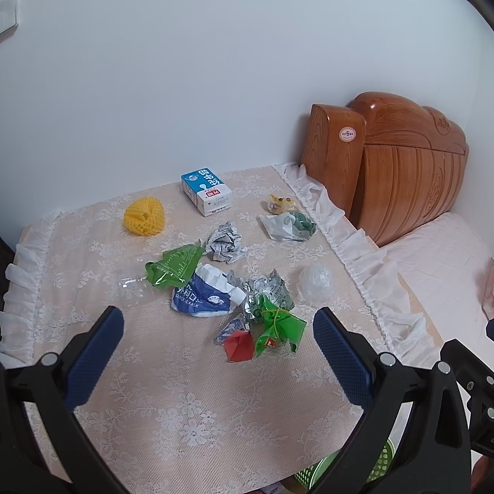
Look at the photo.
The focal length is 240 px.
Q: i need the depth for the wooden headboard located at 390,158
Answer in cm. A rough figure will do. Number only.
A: 51
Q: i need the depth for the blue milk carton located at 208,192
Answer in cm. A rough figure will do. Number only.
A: 44
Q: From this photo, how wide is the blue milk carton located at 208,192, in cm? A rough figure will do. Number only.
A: 7
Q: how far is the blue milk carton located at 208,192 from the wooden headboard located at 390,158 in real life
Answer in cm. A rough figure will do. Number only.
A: 55
